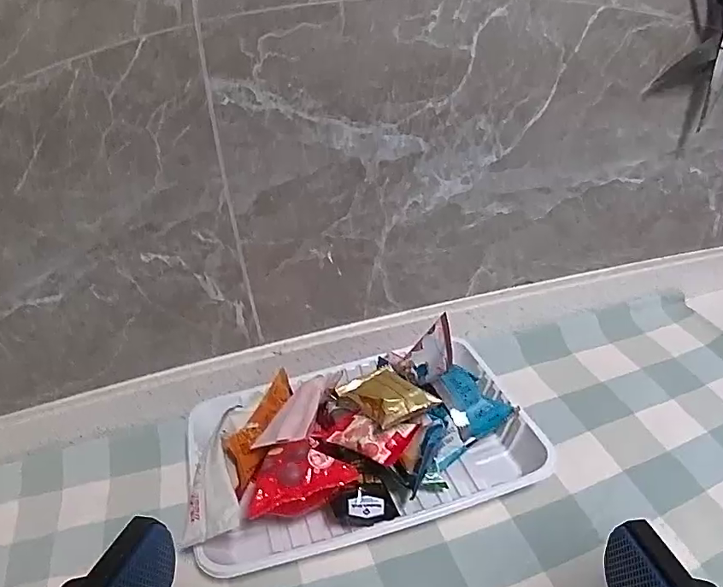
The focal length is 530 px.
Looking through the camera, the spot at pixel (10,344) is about 424 mm away.
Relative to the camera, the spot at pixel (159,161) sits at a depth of 406 mm.
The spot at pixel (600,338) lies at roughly 554 mm from the camera.
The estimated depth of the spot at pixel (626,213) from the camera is 556 mm.
